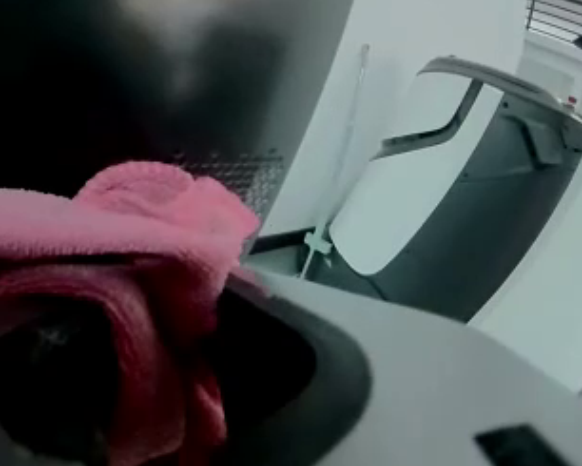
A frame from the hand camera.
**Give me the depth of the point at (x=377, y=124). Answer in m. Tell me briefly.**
Close to 1.32 m.

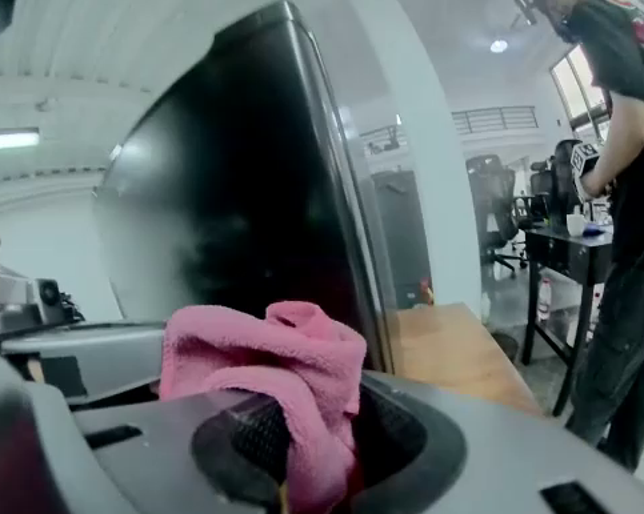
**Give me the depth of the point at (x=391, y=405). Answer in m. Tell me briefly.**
Close to 0.07 m.

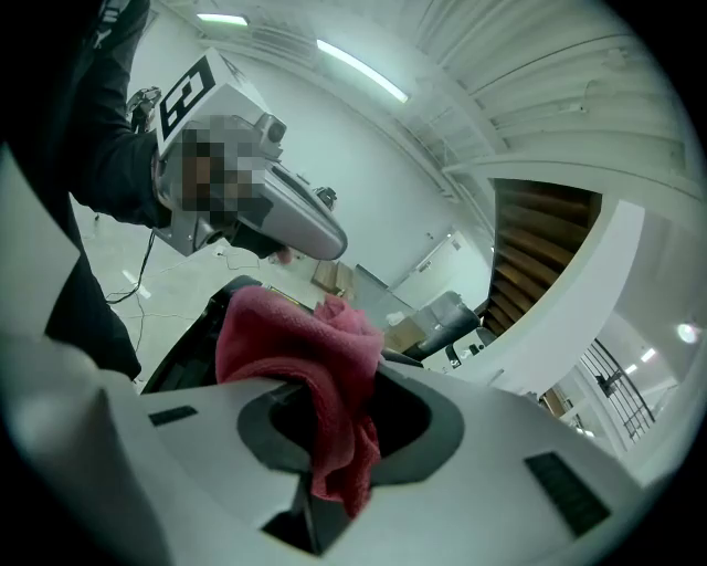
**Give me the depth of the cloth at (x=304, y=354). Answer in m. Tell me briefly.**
Close to 0.08 m.

